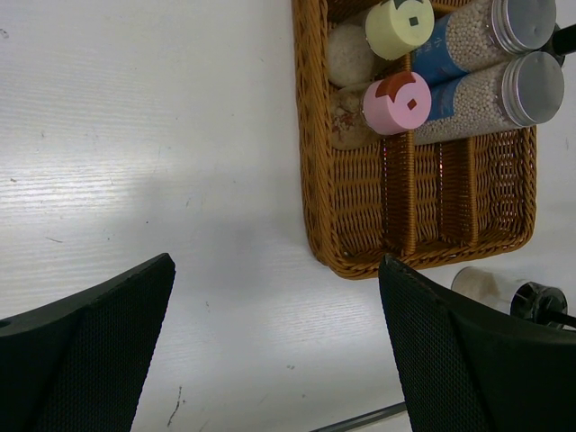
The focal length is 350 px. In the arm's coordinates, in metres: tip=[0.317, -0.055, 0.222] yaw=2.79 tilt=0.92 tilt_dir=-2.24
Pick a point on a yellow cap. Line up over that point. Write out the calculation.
Yellow cap: at (399, 24)
Spot straight below the gripper: (200, 231)
Gap right in the picture ≈ 0.136 m
Gap up in the picture ≈ 0.168 m
Picture right, in the arm's axes = (cos(yaw), sin(yaw)) = (cos(2.79), sin(2.79)) = (-0.939, 0.344)
Picture up, in the arm's axes = (-sin(yaw), cos(yaw)) = (-0.344, -0.939)
Move = gap right * picture right + gap up * picture up = 0.136 * (-0.939, 0.344) + 0.168 * (-0.344, -0.939) = (-0.185, -0.111) m
Target = tip + move = (0.317, -0.055) + (-0.185, -0.111) = (0.132, -0.166) m
Distance to move = sqrt((-0.185)^2 + (-0.111)^2) = 0.216 m
Lined up to begin with (within 0.02 m)? 0.216 >= 0.02, so no
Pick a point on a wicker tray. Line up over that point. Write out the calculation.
Wicker tray: at (448, 202)
Spot straight below the gripper: (200, 231)
Gap right in the picture ≈ 0.289 m
Gap up in the picture ≈ 0.030 m
Picture right, in the arm's axes = (cos(yaw), sin(yaw)) = (cos(2.79), sin(2.79)) = (-0.939, 0.344)
Picture up, in the arm's axes = (-sin(yaw), cos(yaw)) = (-0.344, -0.939)
Move = gap right * picture right + gap up * picture up = 0.289 * (-0.939, 0.344) + 0.030 * (-0.344, -0.939) = (-0.282, 0.071) m
Target = tip + move = (0.317, -0.055) + (-0.282, 0.071) = (0.035, 0.016) m
Distance to move = sqrt((-0.282)^2 + 0.071^2) = 0.291 m
Lined up to begin with (within 0.02 m)? 0.291 >= 0.02, so no
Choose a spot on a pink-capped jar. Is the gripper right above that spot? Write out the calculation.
Pink-capped jar: at (392, 105)
Spot straight below the gripper: (200, 231)
Gap right in the picture ≈ 0.132 m
Gap up in the picture ≈ 0.104 m
Picture right, in the arm's axes = (cos(yaw), sin(yaw)) = (cos(2.79), sin(2.79)) = (-0.939, 0.344)
Picture up, in the arm's axes = (-sin(yaw), cos(yaw)) = (-0.344, -0.939)
Move = gap right * picture right + gap up * picture up = 0.132 * (-0.939, 0.344) + 0.104 * (-0.344, -0.939) = (-0.160, -0.052) m
Target = tip + move = (0.317, -0.055) + (-0.160, -0.052) = (0.157, -0.107) m
Distance to move = sqrt((-0.160)^2 + (-0.052)^2) = 0.168 m
Lined up (within 0.02 m)? 0.168 >= 0.02, so no
